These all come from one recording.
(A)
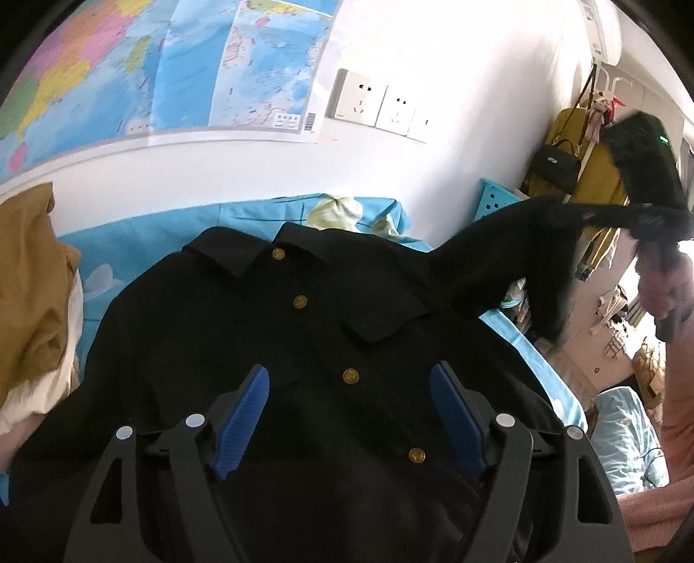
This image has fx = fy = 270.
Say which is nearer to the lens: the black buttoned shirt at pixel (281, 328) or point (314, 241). black buttoned shirt at pixel (281, 328)
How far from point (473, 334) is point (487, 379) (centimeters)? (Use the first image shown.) 5.5
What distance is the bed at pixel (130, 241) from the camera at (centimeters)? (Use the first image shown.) 24.7
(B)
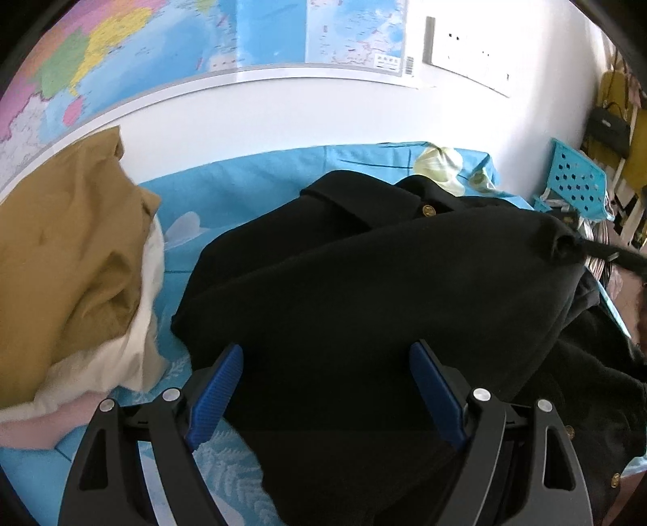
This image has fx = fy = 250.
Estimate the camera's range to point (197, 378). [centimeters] 8.0
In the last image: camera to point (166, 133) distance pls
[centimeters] 19.4
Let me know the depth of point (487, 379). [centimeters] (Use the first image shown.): 23.7
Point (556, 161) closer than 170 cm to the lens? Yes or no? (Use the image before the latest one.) yes
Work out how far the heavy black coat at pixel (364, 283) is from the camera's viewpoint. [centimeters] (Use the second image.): 12.8
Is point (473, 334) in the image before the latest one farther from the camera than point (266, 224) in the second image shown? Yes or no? yes
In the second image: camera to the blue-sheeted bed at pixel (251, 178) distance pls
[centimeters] 26.0
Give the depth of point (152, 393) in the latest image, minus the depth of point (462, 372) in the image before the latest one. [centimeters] -12.3
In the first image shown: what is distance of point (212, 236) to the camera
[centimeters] 25.6
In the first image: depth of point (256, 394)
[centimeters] 9.4
